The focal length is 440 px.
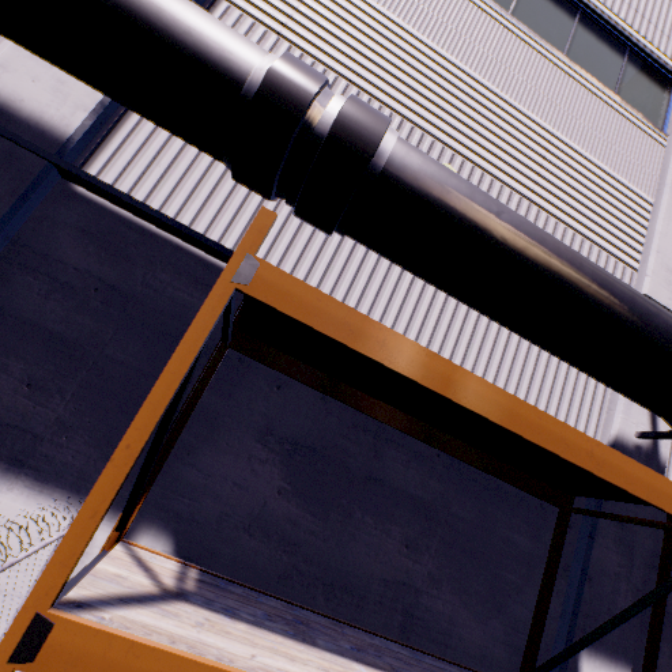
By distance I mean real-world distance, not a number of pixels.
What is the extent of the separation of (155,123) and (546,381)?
5234 mm

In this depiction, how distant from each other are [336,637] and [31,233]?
467 cm

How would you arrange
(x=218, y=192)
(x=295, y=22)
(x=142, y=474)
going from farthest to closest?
(x=295, y=22) → (x=218, y=192) → (x=142, y=474)

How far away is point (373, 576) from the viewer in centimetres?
445

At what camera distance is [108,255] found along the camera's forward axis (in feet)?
15.0

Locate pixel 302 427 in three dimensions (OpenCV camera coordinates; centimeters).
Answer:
(-34, 99, 464)

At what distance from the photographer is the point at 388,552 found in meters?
4.54

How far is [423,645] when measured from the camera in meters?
4.40

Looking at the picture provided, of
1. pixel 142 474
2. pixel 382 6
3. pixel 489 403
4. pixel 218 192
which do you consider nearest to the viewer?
pixel 489 403

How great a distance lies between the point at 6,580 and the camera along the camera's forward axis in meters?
3.76

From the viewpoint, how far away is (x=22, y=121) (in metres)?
4.49

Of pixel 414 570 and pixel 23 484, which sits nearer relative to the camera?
pixel 23 484

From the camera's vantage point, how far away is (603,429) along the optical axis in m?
5.58

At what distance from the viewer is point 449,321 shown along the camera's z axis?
17.7ft

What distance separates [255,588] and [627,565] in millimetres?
4465

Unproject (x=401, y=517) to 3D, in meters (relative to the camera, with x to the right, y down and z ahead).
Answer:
(0.74, 2.01, 4.66)

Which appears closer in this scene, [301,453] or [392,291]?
[301,453]

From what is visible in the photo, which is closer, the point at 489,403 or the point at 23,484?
the point at 489,403

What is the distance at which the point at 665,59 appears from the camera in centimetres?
789

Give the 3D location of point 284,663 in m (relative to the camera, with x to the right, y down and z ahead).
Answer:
(-0.32, 2.10, 2.74)

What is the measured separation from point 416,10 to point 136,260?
17.9 feet

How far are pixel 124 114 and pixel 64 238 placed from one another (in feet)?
5.07

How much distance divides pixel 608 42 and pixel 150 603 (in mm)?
10550
